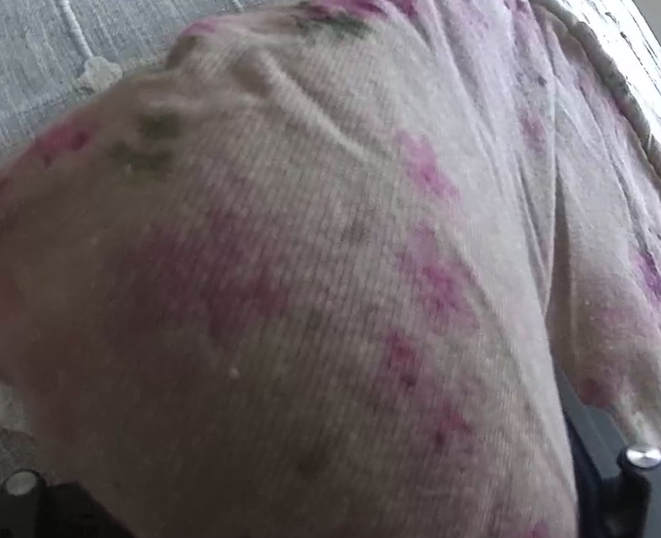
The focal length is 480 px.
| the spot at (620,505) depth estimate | 0.06 m |
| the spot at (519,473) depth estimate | 0.06 m |
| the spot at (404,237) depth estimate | 0.07 m |
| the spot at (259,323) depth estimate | 0.06 m |
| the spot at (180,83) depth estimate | 0.07 m |
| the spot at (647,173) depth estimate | 0.20 m |
